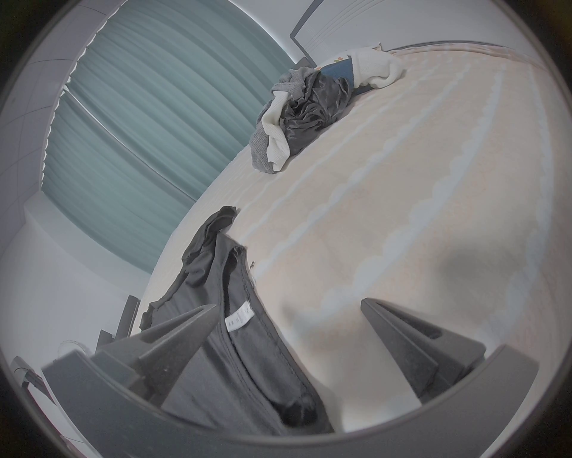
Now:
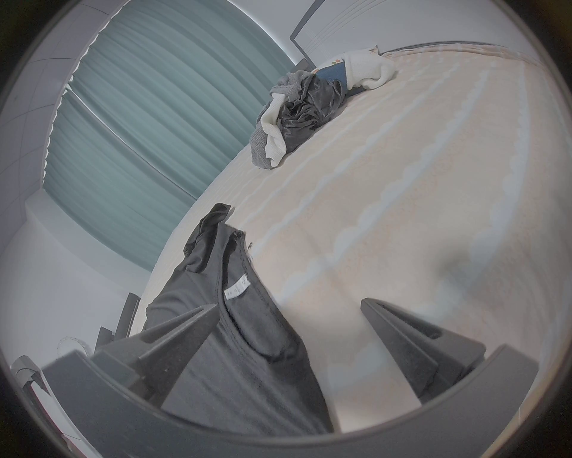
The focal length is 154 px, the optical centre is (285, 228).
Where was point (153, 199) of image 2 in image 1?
[152, 201]
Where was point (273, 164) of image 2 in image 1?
[275, 168]
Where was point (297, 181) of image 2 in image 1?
[304, 190]
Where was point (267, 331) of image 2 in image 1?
[276, 370]
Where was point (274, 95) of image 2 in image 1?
[276, 93]
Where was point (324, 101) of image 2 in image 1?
[330, 100]
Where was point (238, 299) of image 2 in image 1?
[241, 330]
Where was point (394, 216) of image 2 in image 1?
[426, 246]
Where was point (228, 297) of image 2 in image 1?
[230, 328]
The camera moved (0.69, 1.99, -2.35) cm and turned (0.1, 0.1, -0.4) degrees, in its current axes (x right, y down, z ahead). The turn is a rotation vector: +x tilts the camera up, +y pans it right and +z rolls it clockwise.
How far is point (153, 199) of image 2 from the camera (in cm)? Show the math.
Match in image 1: (152, 201)
Lens distortion: too large to triangulate
Depth by eye: about 144.1 cm
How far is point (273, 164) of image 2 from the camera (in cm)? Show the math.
Match in image 1: (275, 168)
Lens distortion: small
Corrected for the turn = (275, 168) rotated by (-0.1, -0.1, 0.4) degrees = (275, 168)
Parallax in y = 168 - 164 = 4 px, too small to triangulate
Depth by eye: about 30.5 cm
